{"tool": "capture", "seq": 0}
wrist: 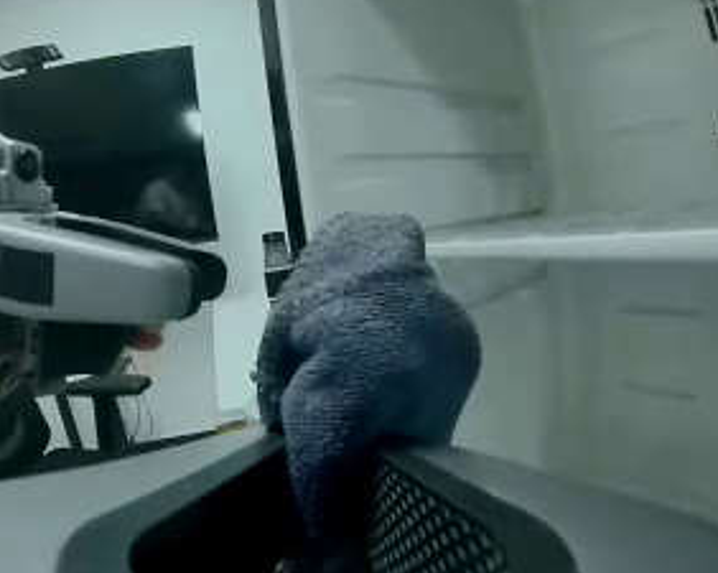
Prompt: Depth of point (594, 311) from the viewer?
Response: 27.1 centimetres

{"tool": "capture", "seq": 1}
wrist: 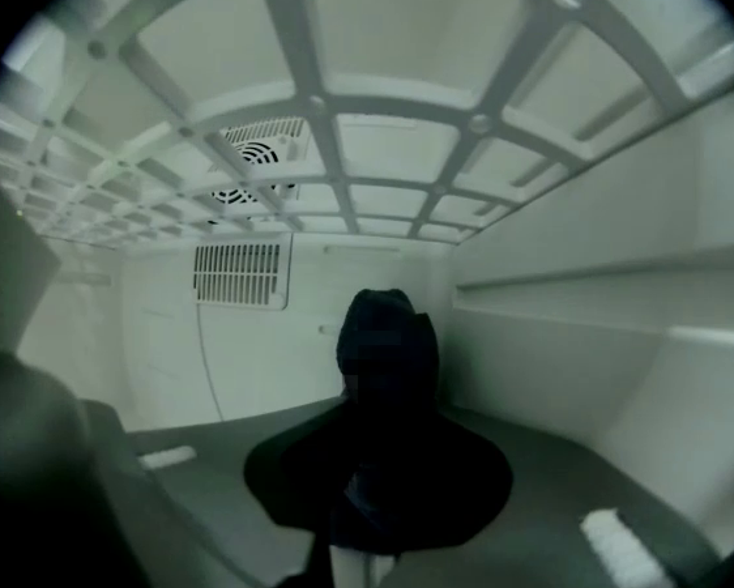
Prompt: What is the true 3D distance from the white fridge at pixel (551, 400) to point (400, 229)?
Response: 10.8 centimetres

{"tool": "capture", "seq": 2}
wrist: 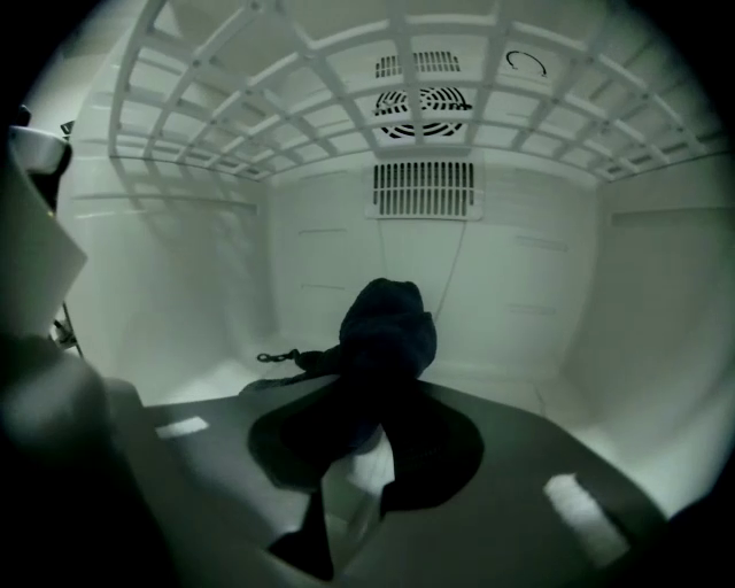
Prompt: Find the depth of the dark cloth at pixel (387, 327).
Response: 9.5 centimetres

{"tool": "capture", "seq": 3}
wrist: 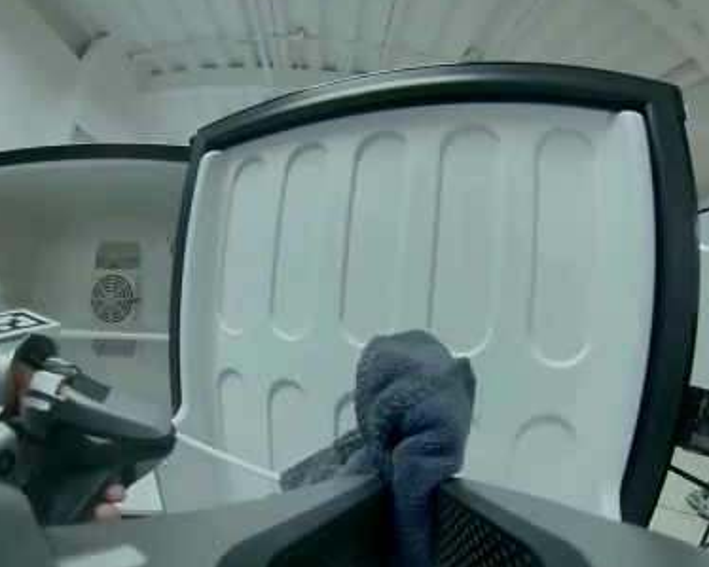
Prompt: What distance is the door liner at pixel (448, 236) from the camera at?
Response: 18.1 centimetres

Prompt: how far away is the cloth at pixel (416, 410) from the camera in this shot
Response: 9.2 centimetres

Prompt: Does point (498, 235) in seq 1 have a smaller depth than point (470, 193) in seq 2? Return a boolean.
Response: true

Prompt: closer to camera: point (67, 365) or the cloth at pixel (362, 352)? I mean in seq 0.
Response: the cloth at pixel (362, 352)

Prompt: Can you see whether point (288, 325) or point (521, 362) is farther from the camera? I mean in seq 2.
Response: point (288, 325)

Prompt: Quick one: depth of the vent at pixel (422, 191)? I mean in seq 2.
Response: 13.6 centimetres

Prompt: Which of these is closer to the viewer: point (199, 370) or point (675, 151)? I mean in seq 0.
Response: point (675, 151)

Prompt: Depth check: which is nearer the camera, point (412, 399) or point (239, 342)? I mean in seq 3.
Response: point (412, 399)

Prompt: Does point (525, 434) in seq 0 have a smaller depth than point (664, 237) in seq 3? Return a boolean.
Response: false

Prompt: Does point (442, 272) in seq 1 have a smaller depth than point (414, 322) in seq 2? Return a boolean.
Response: false

